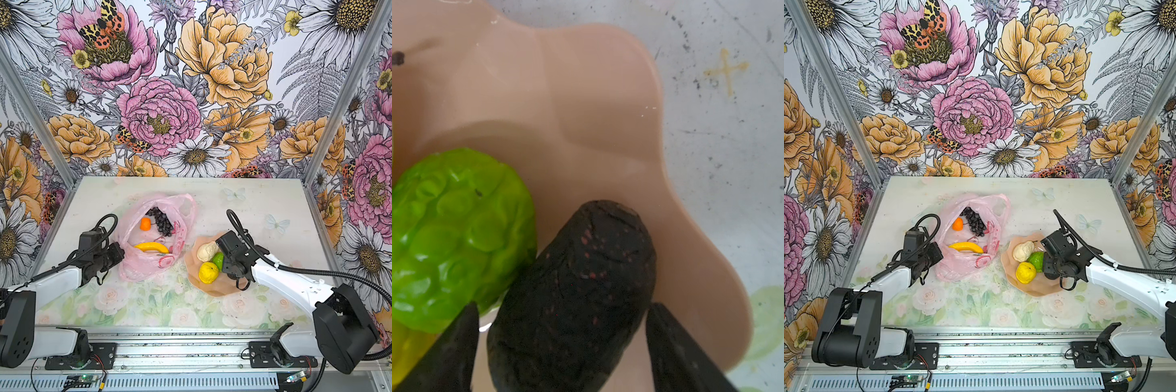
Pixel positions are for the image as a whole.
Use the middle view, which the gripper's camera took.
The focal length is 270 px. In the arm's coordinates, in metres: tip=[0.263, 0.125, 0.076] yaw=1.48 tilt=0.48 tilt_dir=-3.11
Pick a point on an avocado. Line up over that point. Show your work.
Avocado: pixel (573, 276)
Spot straight below the gripper: (560, 320)
Gap right in the image ≈ 0.005 m
Gap up in the image ≈ 0.014 m
Image right, in the arm's axes = (cos(yaw), sin(yaw)) = (cos(1.48), sin(1.48)) = (0.091, 0.996)
Image up, in the arm's axes = (-sin(yaw), cos(yaw)) = (-0.996, 0.091)
Move = gap right * image right + gap up * image up = 0.005 * (0.091, 0.996) + 0.014 * (-0.996, 0.091) = (-0.013, 0.006) m
New position = tip + move = (0.263, 0.125) + (-0.013, 0.006) = (0.250, 0.131) m
Length of the move = sqrt((-0.013)^2 + 0.006^2) = 0.014 m
Lined up before moving (within 0.02 m)? 0.014 < 0.02, so yes
